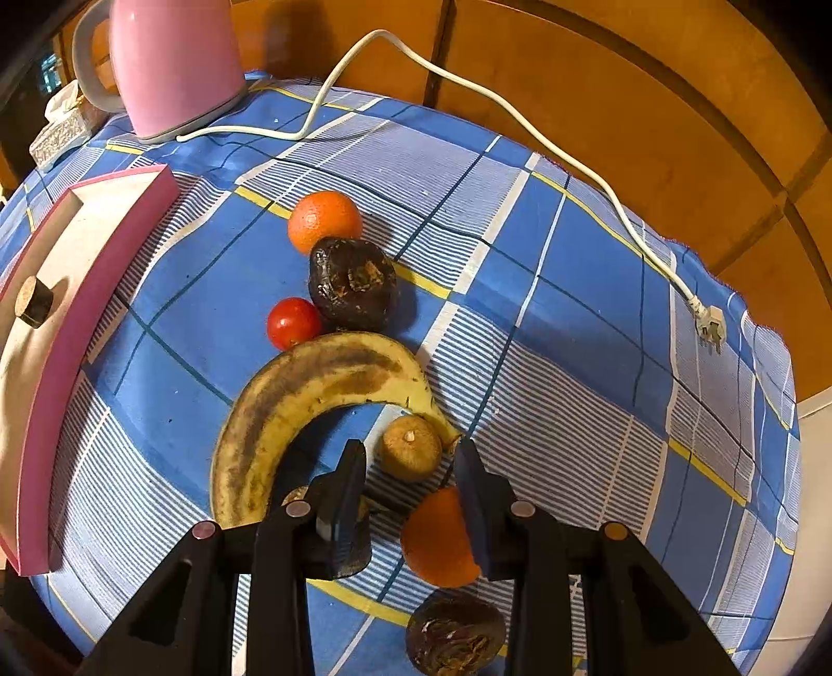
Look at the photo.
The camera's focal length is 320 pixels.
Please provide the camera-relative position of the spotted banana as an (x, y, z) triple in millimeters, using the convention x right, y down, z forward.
(-45, 17, 117)

